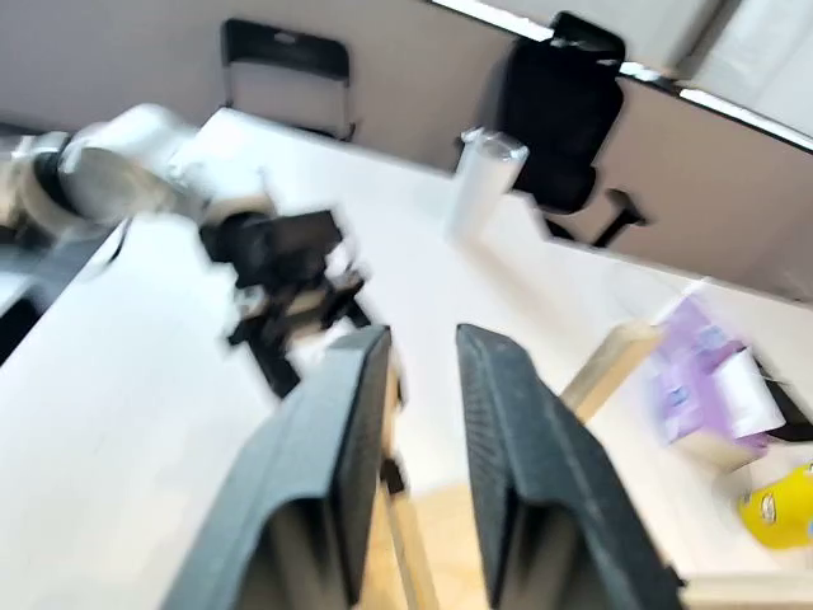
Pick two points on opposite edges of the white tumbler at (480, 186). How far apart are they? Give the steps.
Real span ≈ 8.3 cm
Edge pixels: (453, 180), (504, 192)
Span in the image = √((504 - 453)² + (192 - 180)²) = 52 px
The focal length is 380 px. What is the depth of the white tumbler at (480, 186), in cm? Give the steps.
Depth = focal length × real span / span in the image = 380 × 8.3 / 52 = 60.7 cm
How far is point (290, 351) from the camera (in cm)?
27.6
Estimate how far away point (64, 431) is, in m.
0.316
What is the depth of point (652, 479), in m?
0.473
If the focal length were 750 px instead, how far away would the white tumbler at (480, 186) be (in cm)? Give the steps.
Depth = focal length × real span / span in the image = 750 × 8.3 / 52 = 119.7 cm
